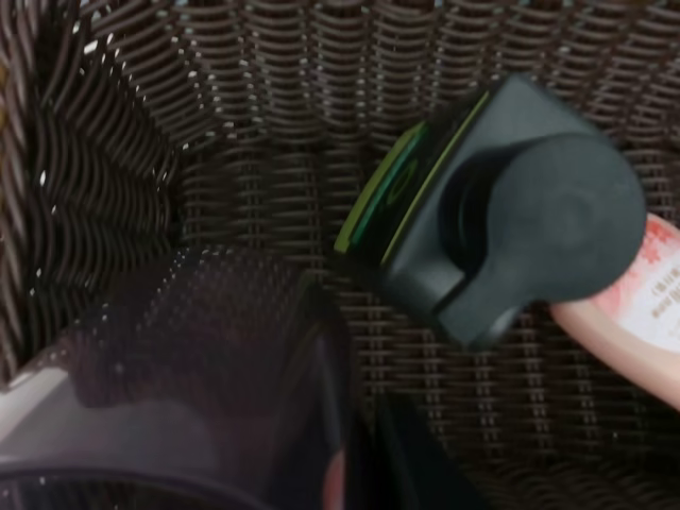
Q1. How far off is the point at x=318, y=151 from whoever took this picture in cm? Just the number.
A1. 25.8

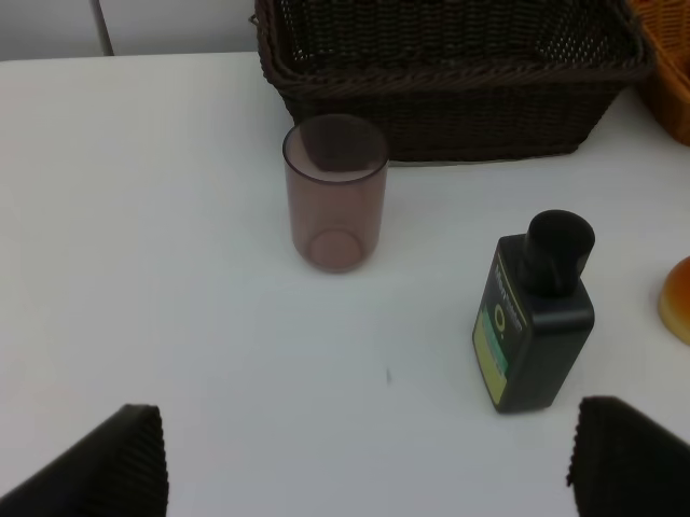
Q2. How far off is the point at x=207, y=222 from whoever took this picture in cm? Just the number.
A2. 50.0

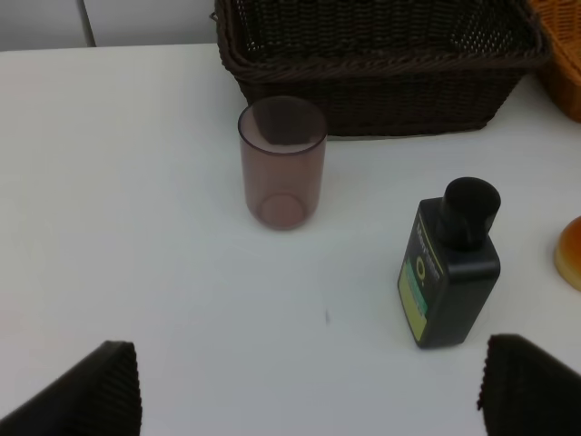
Q3. How far off is the point at x=192, y=421 from whoever took this picture in cm? Just the number.
A3. 36.8

